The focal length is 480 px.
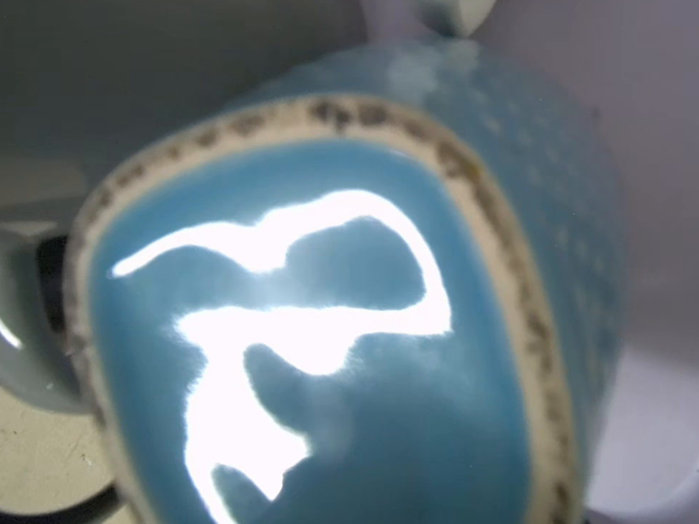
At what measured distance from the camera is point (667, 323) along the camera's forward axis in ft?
0.415

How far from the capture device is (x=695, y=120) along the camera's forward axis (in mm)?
111

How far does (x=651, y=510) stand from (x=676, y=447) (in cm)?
2.1

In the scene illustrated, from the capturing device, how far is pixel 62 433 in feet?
0.759

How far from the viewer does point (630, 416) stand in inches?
5.40

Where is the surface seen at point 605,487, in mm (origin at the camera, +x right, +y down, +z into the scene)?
(78, 64, 146)

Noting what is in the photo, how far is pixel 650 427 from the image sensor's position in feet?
0.446

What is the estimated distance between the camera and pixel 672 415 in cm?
13.3

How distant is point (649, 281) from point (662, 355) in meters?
0.021

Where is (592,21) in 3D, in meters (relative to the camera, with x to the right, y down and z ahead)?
(0.064, -0.059, 0.114)

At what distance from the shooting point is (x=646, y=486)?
141mm

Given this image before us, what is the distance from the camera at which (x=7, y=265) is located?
0.291 ft

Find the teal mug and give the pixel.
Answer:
(323, 371)

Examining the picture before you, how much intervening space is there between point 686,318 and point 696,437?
1.31 inches
